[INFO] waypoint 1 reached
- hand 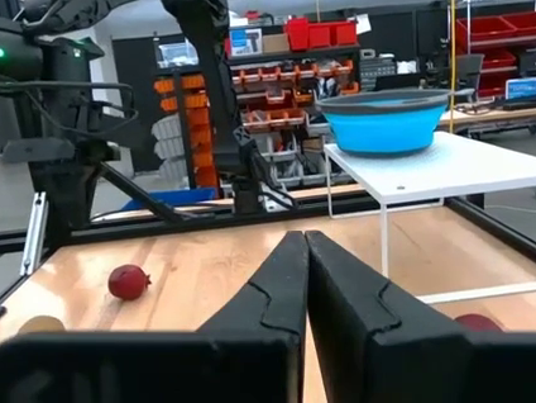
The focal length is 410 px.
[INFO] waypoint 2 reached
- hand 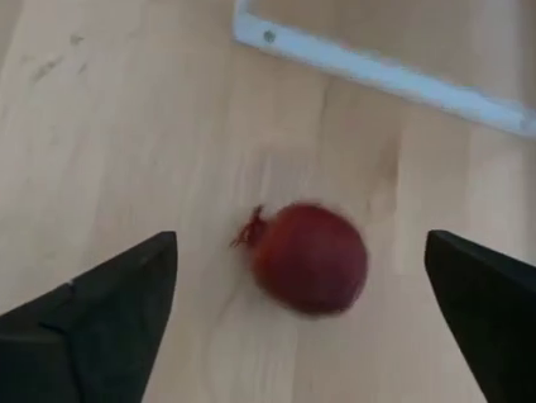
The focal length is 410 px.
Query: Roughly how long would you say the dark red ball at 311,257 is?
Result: approx. 2.1 inches
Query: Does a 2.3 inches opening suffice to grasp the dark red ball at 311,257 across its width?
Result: yes
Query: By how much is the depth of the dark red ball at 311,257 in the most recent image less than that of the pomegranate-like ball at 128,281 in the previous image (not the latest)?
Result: 15.1 inches
